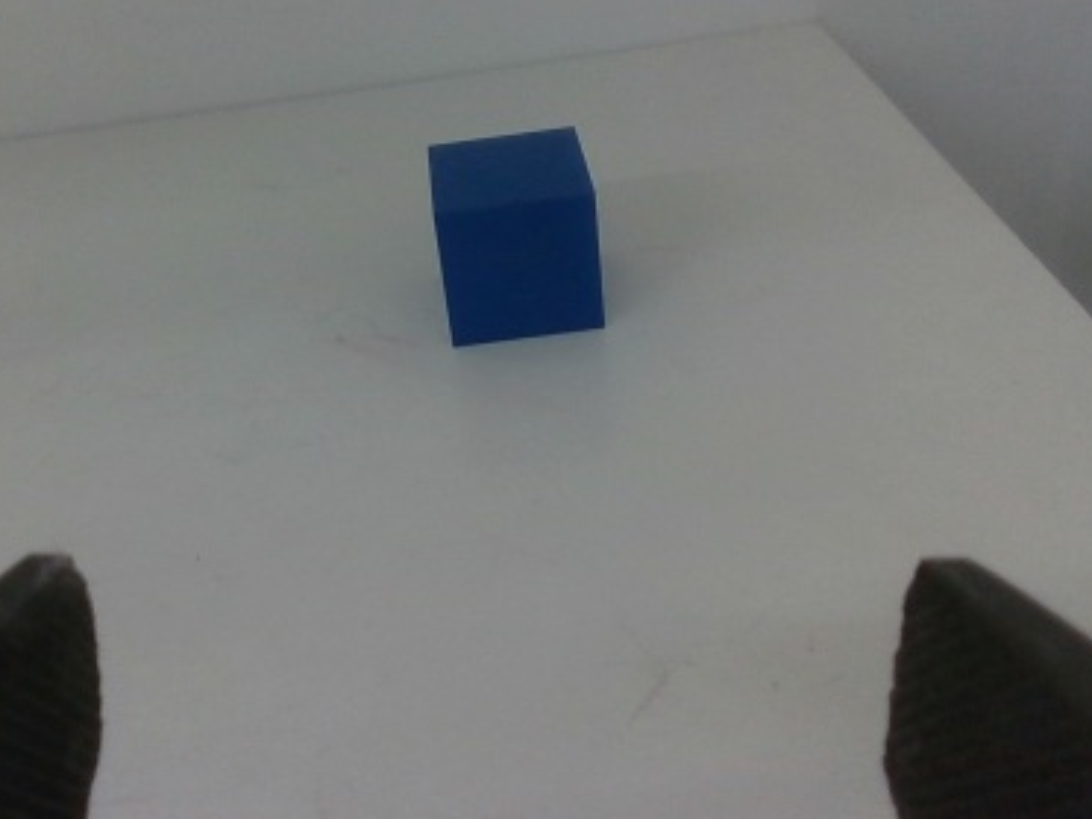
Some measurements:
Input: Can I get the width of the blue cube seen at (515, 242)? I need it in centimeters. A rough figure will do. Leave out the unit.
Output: 5
